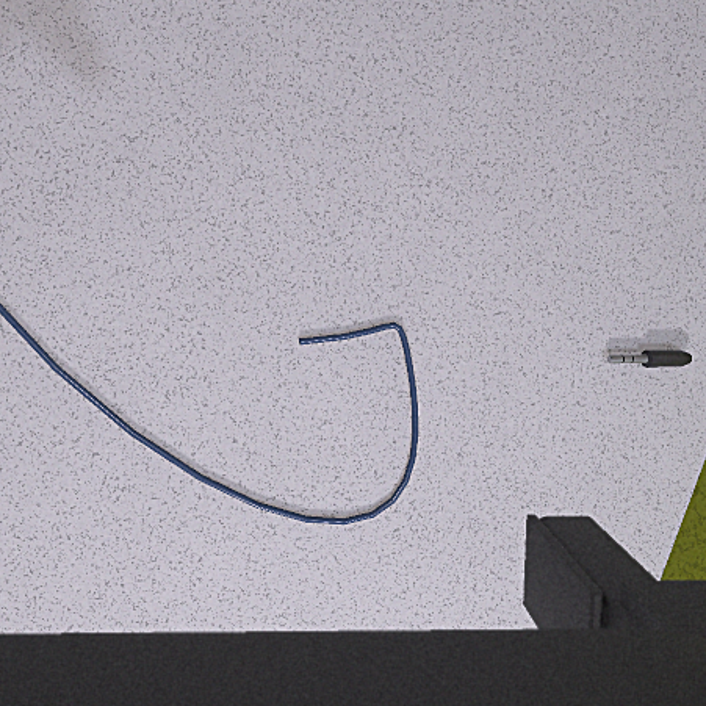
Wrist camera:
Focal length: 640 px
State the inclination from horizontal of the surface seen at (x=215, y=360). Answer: 0°
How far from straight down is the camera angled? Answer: 16°
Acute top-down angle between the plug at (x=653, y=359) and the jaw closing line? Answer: 1°
